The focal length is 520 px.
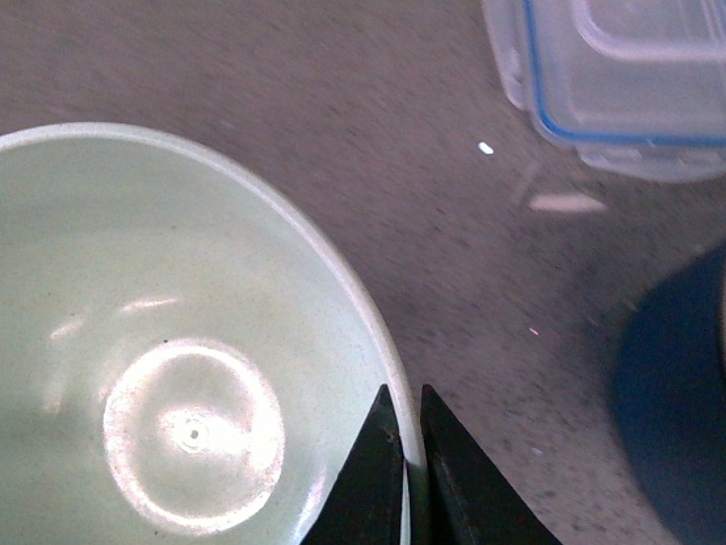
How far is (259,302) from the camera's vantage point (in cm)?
13.5

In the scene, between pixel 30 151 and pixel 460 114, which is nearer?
pixel 30 151

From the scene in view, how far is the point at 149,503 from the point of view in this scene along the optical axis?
142mm

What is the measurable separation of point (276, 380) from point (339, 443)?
25mm

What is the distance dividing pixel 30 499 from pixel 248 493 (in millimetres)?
59

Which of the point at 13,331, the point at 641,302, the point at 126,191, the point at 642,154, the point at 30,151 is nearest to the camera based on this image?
the point at 30,151

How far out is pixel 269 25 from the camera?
0.979ft

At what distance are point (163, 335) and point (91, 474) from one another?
0.144ft

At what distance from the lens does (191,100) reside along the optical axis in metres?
0.280

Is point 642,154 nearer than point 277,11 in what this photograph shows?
Yes

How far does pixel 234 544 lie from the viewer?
13.7 cm

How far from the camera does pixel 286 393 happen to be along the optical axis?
0.462ft

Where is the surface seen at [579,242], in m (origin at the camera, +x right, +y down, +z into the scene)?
(0.104, -0.014, 0.255)

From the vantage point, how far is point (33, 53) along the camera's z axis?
11.32 inches

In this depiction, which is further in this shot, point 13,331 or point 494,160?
point 494,160

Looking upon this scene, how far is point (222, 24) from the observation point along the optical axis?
298mm

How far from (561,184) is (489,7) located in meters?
0.115

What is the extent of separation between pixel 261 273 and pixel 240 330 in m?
0.022

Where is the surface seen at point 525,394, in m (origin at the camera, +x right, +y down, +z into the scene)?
(0.071, 0.054, 0.230)

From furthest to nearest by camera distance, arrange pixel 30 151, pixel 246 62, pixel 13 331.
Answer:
pixel 246 62 → pixel 13 331 → pixel 30 151

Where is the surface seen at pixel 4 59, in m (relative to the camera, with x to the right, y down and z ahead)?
(-0.200, -0.119, 0.286)

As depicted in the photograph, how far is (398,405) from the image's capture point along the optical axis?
0.089 m

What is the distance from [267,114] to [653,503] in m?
0.255
